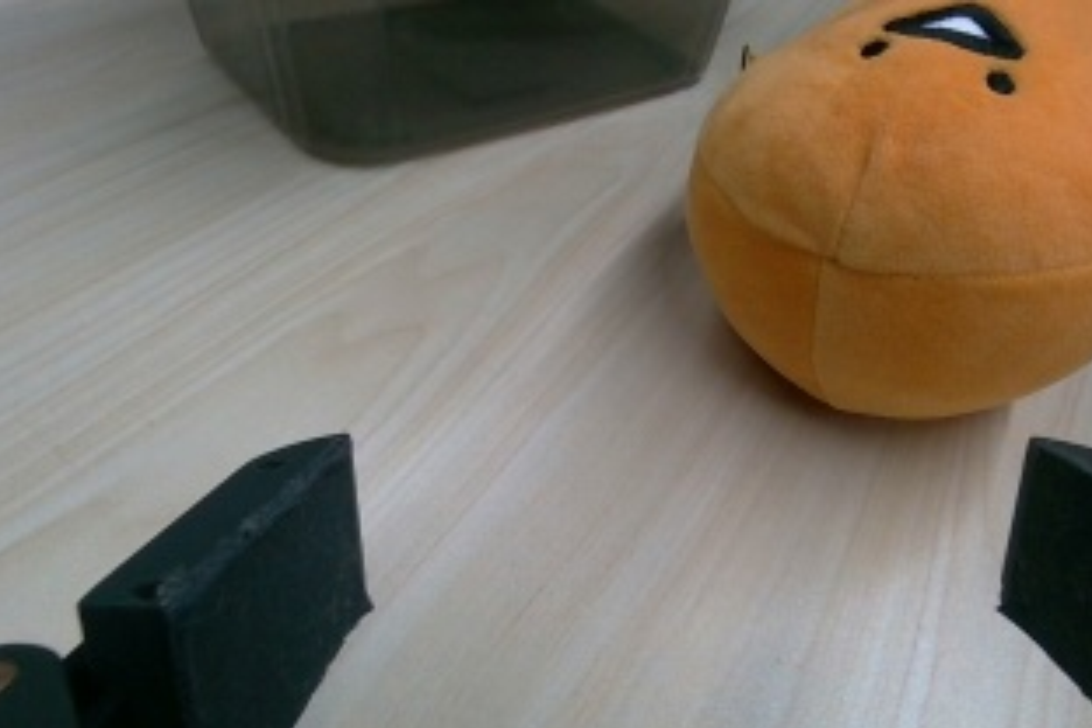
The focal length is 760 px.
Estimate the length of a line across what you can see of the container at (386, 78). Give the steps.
True size ~ 18.8 cm
Opposite edges: (236, 82), (691, 82)
Size in pixels = 691 - 236 = 455 px
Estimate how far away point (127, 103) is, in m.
0.276
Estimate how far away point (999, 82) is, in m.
0.150
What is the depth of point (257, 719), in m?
0.072
